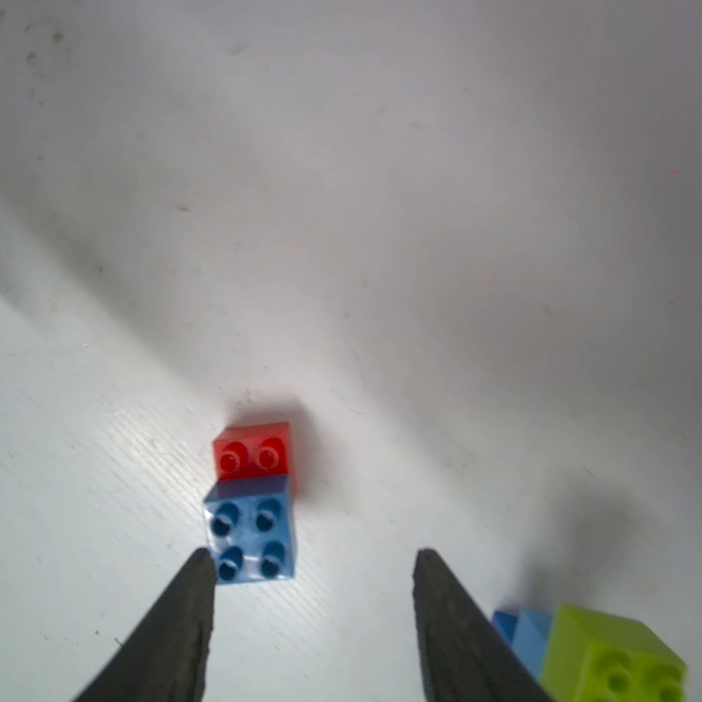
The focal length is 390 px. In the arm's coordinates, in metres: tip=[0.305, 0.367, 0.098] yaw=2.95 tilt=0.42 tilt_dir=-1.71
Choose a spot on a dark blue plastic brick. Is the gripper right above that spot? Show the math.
Dark blue plastic brick: pixel (248, 508)
Going straight down, the gripper lands at: (311, 460)
Offset right in the picture ≈ -0.022 m
Offset up in the picture ≈ -0.006 m
Picture right, in the arm's axes = (cos(yaw), sin(yaw)) = (cos(2.95), sin(2.95)) = (-0.982, 0.190)
Picture up, in the arm's axes = (-sin(yaw), cos(yaw)) = (-0.190, -0.982)
Move = offset right × picture right + offset up × picture up = -0.022 × (-0.982, 0.190) + (-0.006) × (-0.190, -0.982) = (0.023, 0.002) m
Goal = tip + move = (0.305, 0.367) + (0.023, 0.002) = (0.328, 0.369) m
Length of the move = √(0.023² + 0.002²) = 0.023 m
Lined up (within 0.02 m)? 0.023 ≥ 0.02, so no
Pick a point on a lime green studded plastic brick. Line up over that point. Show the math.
Lime green studded plastic brick: pixel (607, 661)
Going straight down, the gripper lands at: (311, 460)
Offset right in the picture ≈ 0.096 m
Offset up in the picture ≈ -0.043 m
Picture right, in the arm's axes = (cos(yaw), sin(yaw)) = (cos(2.95), sin(2.95)) = (-0.982, 0.190)
Picture up, in the arm's axes = (-sin(yaw), cos(yaw)) = (-0.190, -0.982)
Move = offset right × picture right + offset up × picture up = 0.096 × (-0.982, 0.190) + (-0.043) × (-0.190, -0.982) = (-0.086, 0.060) m
Goal = tip + move = (0.305, 0.367) + (-0.086, 0.060) = (0.219, 0.427) m
Length of the move = √((-0.086)² + 0.060²) = 0.105 m
Lined up before the move (within 0.02 m)? 0.105 ≥ 0.02, so no
